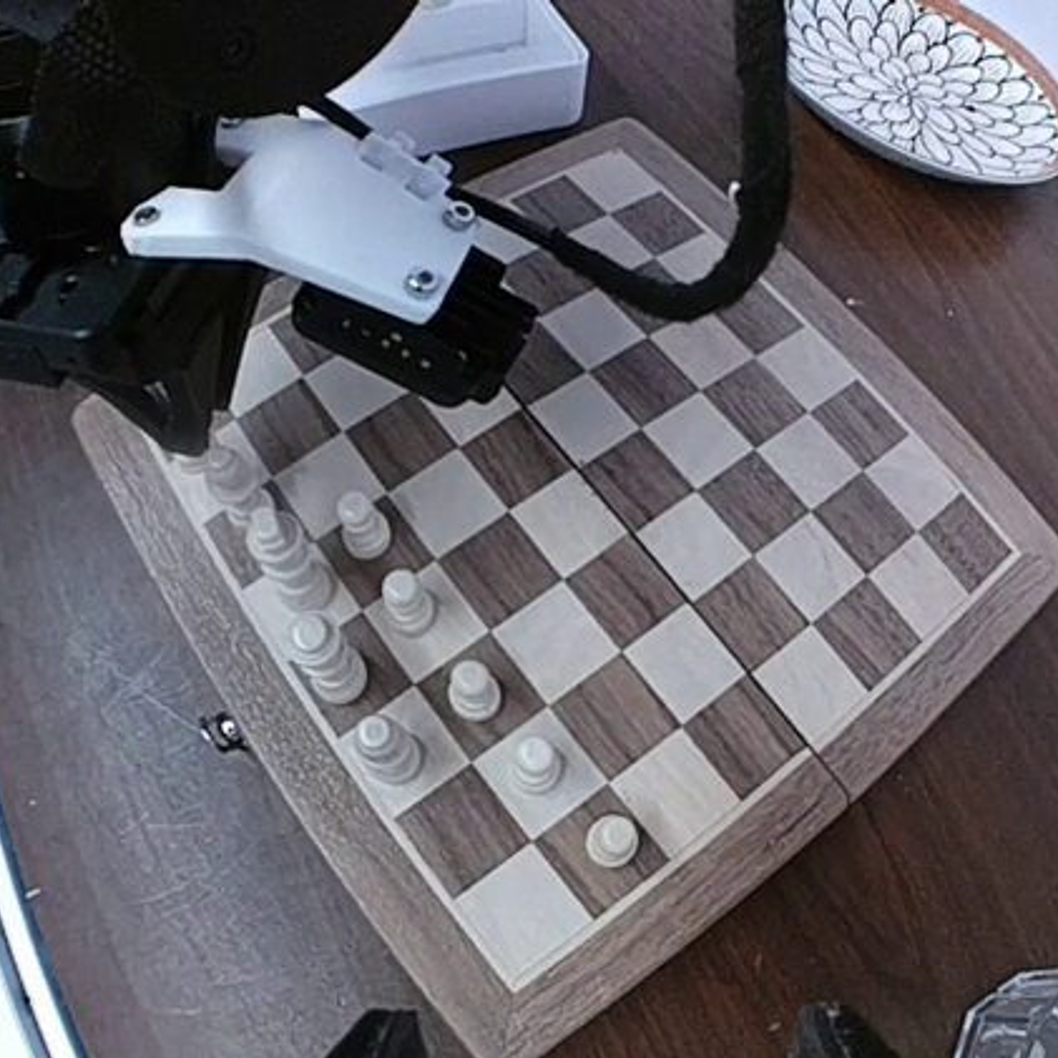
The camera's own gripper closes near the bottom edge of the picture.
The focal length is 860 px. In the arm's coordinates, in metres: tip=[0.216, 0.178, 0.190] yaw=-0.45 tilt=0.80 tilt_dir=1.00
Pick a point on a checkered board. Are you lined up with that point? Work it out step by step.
Checkered board: at (697, 546)
Where the gripper would land if it went straight down: (547, 977)
Offset right in the image ≈ 0.051 m
Offset up in the image ≈ 0.139 m
Image right, in the arm's axes = (cos(yaw), sin(yaw)) = (cos(-0.45), sin(-0.45)) = (0.900, -0.435)
Image up, in the arm's axes = (-sin(yaw), cos(yaw)) = (0.435, 0.900)
Move = offset right × image right + offset up × image up = 0.051 × (0.900, -0.435) + 0.139 × (0.435, 0.900) = (0.106, 0.103) m
Goal = tip + move = (0.216, 0.178) + (0.106, 0.103) = (0.322, 0.281) m
Length of the move = √(0.106² + 0.103²) = 0.148 m
Lined up (within 0.02 m)? 0.148 ≥ 0.02, so no
